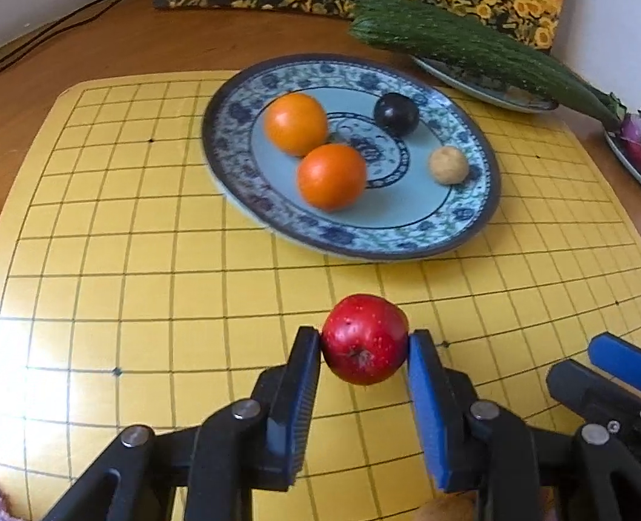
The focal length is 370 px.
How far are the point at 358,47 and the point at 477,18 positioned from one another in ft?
0.565

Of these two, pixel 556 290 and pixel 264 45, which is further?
pixel 264 45

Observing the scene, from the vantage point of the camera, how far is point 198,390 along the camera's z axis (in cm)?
13.2

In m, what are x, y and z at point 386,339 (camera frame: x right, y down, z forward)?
(0.020, 0.024, 0.111)

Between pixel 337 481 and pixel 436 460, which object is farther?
pixel 337 481

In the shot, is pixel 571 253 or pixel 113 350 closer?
pixel 113 350

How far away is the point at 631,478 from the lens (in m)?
0.044

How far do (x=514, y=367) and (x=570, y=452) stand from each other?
0.332ft

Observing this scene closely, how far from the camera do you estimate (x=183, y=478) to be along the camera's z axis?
7.0 cm

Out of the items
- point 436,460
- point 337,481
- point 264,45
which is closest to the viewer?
point 436,460

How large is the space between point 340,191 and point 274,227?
0.035 metres

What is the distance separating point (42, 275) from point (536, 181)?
0.316 metres

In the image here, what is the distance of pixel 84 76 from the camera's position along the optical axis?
0.233 meters

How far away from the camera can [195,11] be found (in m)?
0.313

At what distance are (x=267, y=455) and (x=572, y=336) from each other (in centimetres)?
18.0

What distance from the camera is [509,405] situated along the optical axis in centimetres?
14.5

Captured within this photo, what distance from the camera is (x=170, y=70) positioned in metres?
0.246

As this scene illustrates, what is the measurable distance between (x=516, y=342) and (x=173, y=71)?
0.296 metres

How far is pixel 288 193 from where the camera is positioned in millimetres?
181

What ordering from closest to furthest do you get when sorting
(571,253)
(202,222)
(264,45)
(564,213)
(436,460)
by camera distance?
1. (436,460)
2. (202,222)
3. (571,253)
4. (564,213)
5. (264,45)

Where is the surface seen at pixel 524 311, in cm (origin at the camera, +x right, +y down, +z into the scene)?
(10.7, 2.8, 17.4)

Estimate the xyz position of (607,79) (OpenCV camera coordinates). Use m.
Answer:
(0.437, -0.277, 0.391)

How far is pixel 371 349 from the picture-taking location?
0.111 meters
